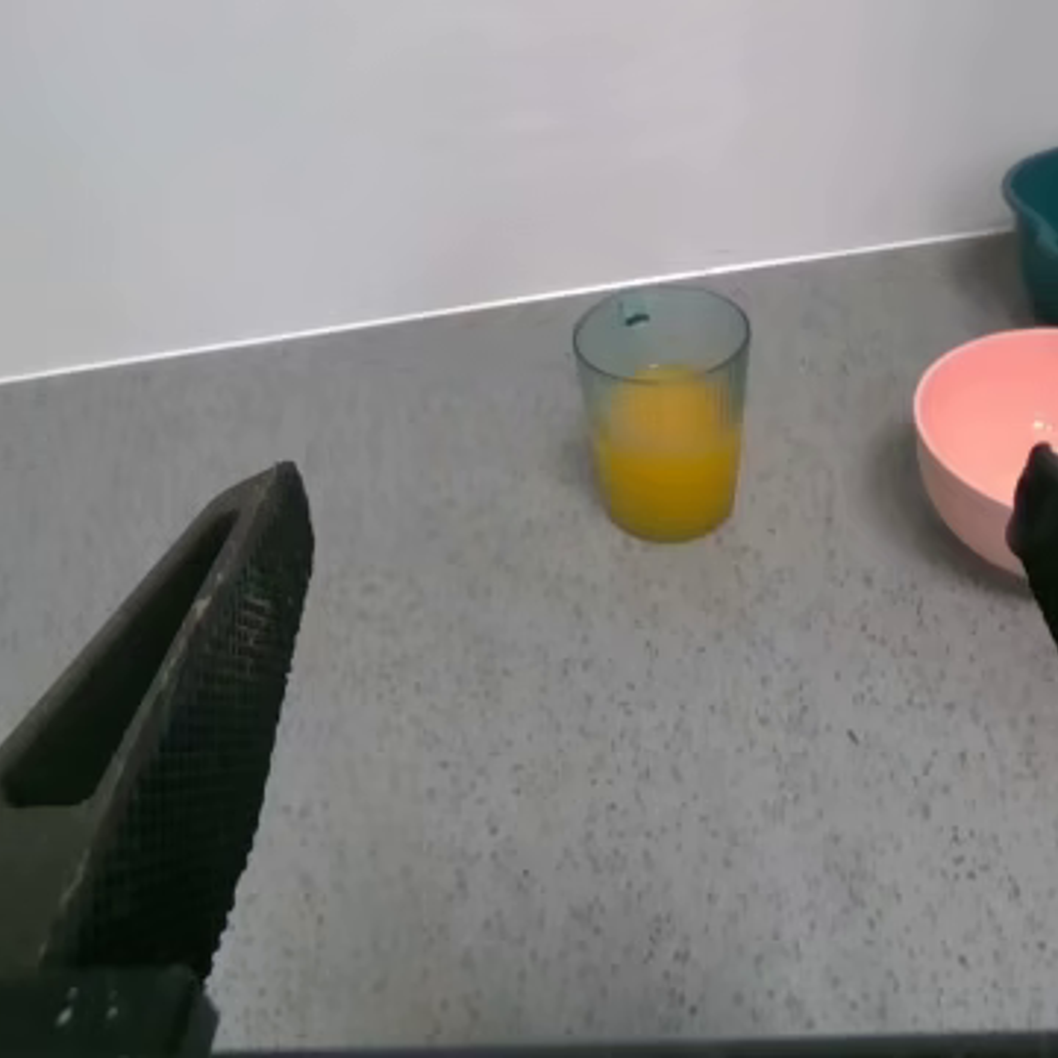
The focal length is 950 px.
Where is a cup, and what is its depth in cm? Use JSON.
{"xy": [662, 412], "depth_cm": 43.6}
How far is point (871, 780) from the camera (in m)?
0.390
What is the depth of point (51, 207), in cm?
62.0
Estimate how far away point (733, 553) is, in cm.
48.9
